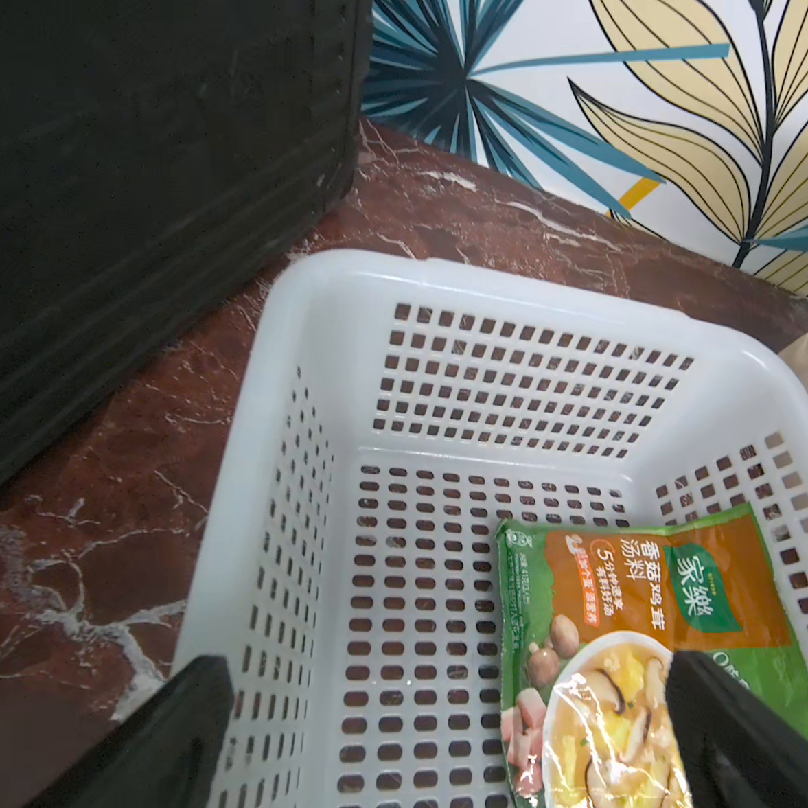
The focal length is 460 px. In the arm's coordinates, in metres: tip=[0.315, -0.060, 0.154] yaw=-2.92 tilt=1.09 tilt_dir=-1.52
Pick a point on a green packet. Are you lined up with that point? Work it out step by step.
Green packet: at (616, 598)
Going straight down, the gripper lands at: (350, 709)
Gap right in the picture: about 0.125 m
Gap up in the picture: about 0.047 m
Picture right, in the arm's axes = (cos(yaw), sin(yaw)) = (cos(-2.92), sin(-2.92)) = (-0.976, -0.220)
Picture up, in the arm's axes = (-sin(yaw), cos(yaw)) = (0.220, -0.976)
Move = gap right * picture right + gap up * picture up = 0.125 * (-0.976, -0.220) + 0.047 * (0.220, -0.976) = (-0.112, -0.073) m
Goal = tip + move = (0.315, -0.060) + (-0.112, -0.073) = (0.203, -0.133) m
Distance to move = sqrt((-0.112)^2 + (-0.073)^2) = 0.134 m
Lined up (within 0.02 m)? 0.134 >= 0.02, so no
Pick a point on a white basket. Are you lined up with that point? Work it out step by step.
White basket: at (456, 396)
Going straight down, the gripper lands at: (350, 709)
Gap right in the picture: about 0.034 m
Gap up in the picture: about 0.134 m
Picture right, in the arm's axes = (cos(yaw), sin(yaw)) = (cos(-2.92), sin(-2.92)) = (-0.976, -0.220)
Picture up, in the arm's axes = (-sin(yaw), cos(yaw)) = (0.220, -0.976)
Move = gap right * picture right + gap up * picture up = 0.034 * (-0.976, -0.220) + 0.134 * (0.220, -0.976) = (-0.004, -0.138) m
Goal = tip + move = (0.315, -0.060) + (-0.004, -0.138) = (0.311, -0.198) m
Distance to move = sqrt((-0.004)^2 + (-0.138)^2) = 0.138 m
Lined up (within 0.02 m)? 0.138 >= 0.02, so no
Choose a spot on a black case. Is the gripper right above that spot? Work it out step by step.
Black case: at (58, 167)
Going straight down, the gripper lands at: (350, 709)
Gap right in the picture: about -0.130 m
Gap up in the picture: about 0.137 m
Picture right, in the arm's axes = (cos(yaw), sin(yaw)) = (cos(-2.92), sin(-2.92)) = (-0.976, -0.220)
Picture up, in the arm's axes = (-sin(yaw), cos(yaw)) = (0.220, -0.976)
Move = gap right * picture right + gap up * picture up = -0.130 * (-0.976, -0.220) + 0.137 * (0.220, -0.976) = (0.157, -0.105) m
Goal = tip + move = (0.315, -0.060) + (0.157, -0.105) = (0.472, -0.165) m
Distance to move = sqrt(0.157^2 + (-0.105)^2) = 0.189 m
Lined up (within 0.02 m)? 0.189 >= 0.02, so no
